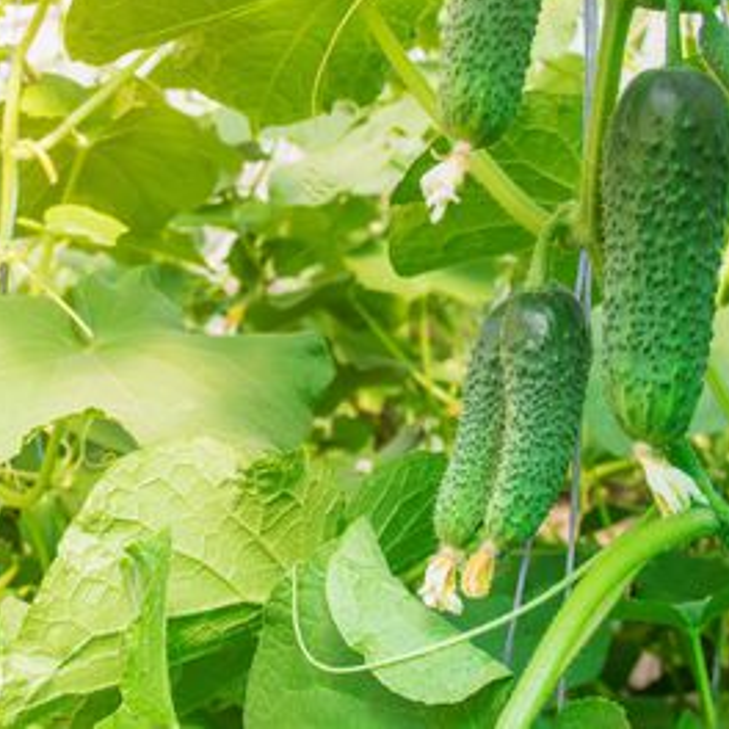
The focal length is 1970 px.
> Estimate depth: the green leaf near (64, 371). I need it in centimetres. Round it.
Close to 76 centimetres.
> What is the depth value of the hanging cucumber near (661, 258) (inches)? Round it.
About 20 inches from the camera.
